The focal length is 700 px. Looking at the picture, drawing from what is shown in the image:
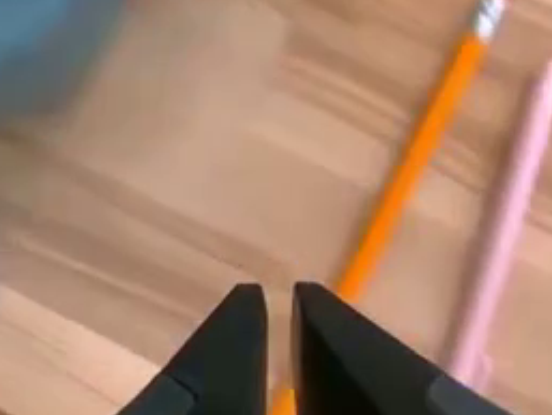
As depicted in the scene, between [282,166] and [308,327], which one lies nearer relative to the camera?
[308,327]

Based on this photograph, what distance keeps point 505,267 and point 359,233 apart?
4.9cm

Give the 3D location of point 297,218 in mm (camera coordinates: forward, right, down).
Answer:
(240, 7, 4)

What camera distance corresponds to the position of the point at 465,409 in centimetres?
6.9

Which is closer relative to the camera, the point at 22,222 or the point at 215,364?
the point at 215,364

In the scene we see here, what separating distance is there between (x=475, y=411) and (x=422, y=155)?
0.170 metres

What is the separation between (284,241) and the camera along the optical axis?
24.2cm

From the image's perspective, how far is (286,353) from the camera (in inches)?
9.73

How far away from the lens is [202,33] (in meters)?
0.234

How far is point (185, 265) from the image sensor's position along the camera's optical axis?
24.6 cm

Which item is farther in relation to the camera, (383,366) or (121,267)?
(121,267)

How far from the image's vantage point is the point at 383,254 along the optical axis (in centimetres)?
23.9

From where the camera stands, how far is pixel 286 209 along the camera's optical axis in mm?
240

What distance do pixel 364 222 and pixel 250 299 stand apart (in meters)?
0.146

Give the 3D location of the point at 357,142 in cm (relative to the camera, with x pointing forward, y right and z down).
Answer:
(23.5, 2.7, -2.2)

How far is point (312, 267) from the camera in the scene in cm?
24.2

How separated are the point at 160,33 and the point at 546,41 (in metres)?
0.126

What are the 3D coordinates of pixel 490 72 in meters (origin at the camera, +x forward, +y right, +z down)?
(0.230, 0.068, -0.044)

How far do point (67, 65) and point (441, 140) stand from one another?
0.426 feet

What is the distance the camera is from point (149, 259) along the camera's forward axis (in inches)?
9.70

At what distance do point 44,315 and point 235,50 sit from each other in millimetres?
118
